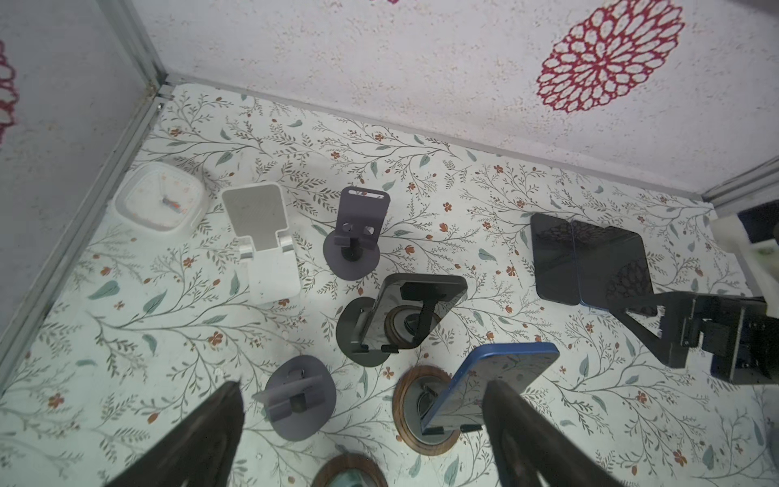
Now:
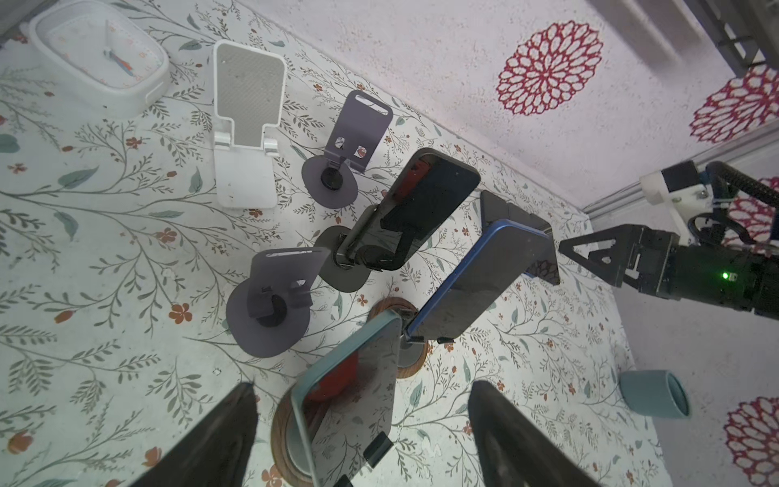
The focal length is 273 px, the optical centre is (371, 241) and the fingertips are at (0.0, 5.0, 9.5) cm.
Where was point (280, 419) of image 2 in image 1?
out of view
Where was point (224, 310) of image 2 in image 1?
[262, 399]
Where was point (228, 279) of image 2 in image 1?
[264, 370]
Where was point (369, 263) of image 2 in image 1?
[386, 346]
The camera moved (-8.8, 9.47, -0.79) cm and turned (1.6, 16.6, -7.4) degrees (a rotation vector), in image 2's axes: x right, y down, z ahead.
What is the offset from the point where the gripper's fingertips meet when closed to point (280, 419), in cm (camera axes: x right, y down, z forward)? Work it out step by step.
In image 1: out of view, so can't triangulate
Estimated depth ≈ 25.2 cm
Right of the camera ≈ -8.3 cm
Down from the camera ≈ 15.5 cm
Offset = (right, down, depth) - fingertips = (-8.3, 15.5, 25.2) - (0.0, 5.0, 9.5) = (-8.3, 10.5, 15.7) cm
Would the fingertips close on that exact spot? no
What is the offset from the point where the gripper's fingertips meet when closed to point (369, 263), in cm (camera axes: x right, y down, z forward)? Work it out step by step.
In image 1: (386, 346)
Lens distortion: small
With the camera's turn undone = (386, 346) rotated by (-1.6, -16.6, 7.4) degrees = (291, 354)
Parallax in y = 354 - 263 = 91 px
Pixels from centre = 354 - 241 = 113 px
Depth = (focal length * move down - pixels from centre * move ahead) / parallax = (273 * 9.47 - 113 * (-0.79)) / 91 = (2585.31 - (-89.27)) / 91 = 2674.58 / 91 = 29.4 cm
Right of the camera = (x - centre x) * depth / focal length = (369 - 371) * 29.4 / 273 = -0.2 cm
Down from the camera = (y - centre y) * depth / focal length = (263 - 241) * 29.4 / 273 = 2.4 cm
Offset = (right, down, depth) - fingertips = (-0.2, 2.4, 29.4) - (0.0, 5.0, 9.5) = (-0.2, -2.6, 19.9) cm
Would the fingertips close on that exact spot? no
